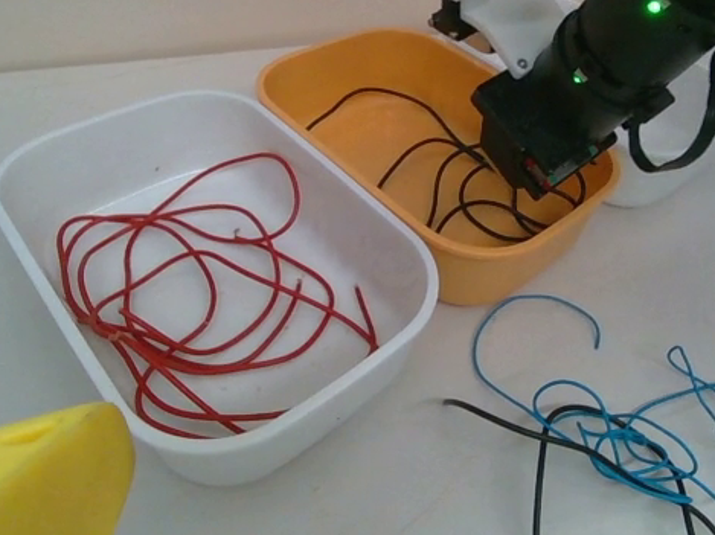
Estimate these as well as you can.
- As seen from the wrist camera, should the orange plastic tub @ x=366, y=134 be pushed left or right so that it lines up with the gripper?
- Right
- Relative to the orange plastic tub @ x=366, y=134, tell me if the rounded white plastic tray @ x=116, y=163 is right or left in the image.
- Left
